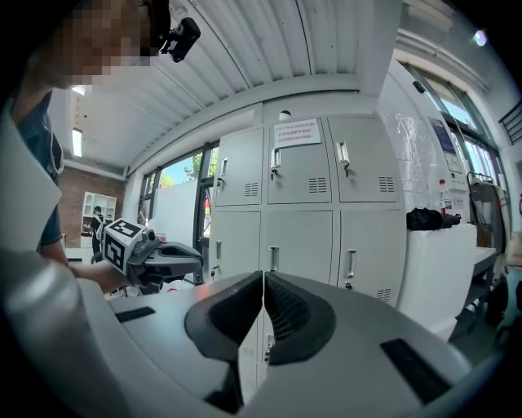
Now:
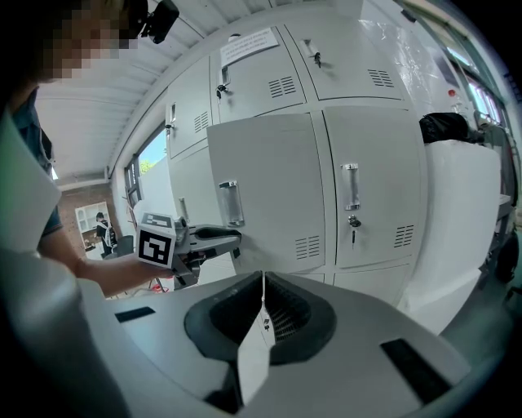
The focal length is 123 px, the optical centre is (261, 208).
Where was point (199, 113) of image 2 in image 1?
[250, 181]
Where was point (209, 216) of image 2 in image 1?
[245, 265]
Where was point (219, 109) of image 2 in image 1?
[269, 186]
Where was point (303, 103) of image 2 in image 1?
[329, 202]
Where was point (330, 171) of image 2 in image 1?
[338, 251]
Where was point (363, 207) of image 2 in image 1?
[355, 277]
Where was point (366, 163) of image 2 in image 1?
[362, 249]
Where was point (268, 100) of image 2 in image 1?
[306, 193]
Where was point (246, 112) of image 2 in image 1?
[290, 197]
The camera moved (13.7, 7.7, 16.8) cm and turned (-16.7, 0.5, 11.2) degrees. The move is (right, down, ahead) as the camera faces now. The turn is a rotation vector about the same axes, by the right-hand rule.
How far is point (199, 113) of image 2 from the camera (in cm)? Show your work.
Match in image 1: (250, 181)
Lens distortion: too large to triangulate
Depth ≈ 37.0 cm
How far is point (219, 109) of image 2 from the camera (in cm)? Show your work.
Match in image 1: (269, 186)
Lens distortion: too large to triangulate
Depth ≈ 34.1 cm
